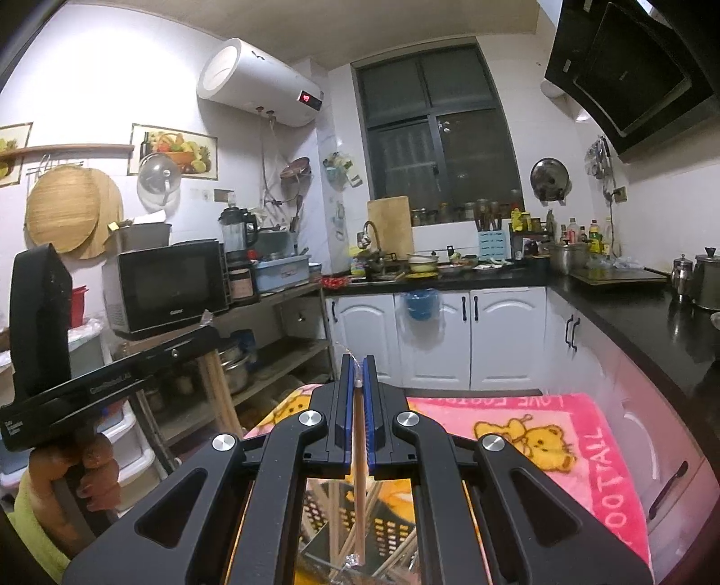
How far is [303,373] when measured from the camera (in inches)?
63.82

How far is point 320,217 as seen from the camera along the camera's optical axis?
1.872 metres

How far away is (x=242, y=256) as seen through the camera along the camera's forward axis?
1.140m

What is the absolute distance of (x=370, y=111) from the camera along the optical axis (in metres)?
1.982

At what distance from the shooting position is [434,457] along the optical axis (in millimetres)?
62

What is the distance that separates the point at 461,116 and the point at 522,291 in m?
1.428

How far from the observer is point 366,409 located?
8.5cm

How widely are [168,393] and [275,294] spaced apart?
2.350 feet

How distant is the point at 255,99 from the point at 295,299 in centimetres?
128.4

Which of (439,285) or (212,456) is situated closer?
(212,456)

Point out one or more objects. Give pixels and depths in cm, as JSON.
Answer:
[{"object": "microwave", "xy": [166, 288], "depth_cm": 75.3}, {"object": "pink bear-print blanket", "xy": [563, 432], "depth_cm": 38.4}, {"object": "black perforated utensil holder", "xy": [392, 527], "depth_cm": 21.4}]

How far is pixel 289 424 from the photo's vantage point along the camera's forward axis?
7.4 centimetres

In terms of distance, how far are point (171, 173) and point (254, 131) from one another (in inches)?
30.44

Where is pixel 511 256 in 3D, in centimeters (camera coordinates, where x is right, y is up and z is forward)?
(101.4, 25.9, 159.8)

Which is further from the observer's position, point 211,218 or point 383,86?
point 383,86

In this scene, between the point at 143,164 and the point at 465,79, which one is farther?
the point at 465,79

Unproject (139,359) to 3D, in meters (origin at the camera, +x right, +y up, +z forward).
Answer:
(-0.111, -0.033, 0.105)

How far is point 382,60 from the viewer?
1.751m
